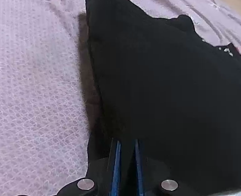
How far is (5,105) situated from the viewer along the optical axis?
13.9cm

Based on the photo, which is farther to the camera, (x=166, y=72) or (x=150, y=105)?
(x=166, y=72)

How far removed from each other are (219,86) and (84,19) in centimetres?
18.1

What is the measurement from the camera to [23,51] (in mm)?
171

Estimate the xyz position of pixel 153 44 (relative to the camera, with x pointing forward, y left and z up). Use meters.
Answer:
(0.215, -0.035, 0.057)

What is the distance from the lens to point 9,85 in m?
0.150

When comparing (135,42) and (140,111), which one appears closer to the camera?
(140,111)

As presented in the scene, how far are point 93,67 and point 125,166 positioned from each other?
0.292 feet

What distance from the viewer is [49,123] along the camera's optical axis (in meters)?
0.149

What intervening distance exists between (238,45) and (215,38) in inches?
4.24

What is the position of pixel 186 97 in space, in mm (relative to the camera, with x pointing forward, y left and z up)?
(197, -65, 0)

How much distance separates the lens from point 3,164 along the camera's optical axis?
0.114m

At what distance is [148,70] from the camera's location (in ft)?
0.630

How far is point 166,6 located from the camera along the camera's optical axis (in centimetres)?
32.5

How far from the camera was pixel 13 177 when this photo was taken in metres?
0.112

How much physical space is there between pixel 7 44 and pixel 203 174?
0.215 meters
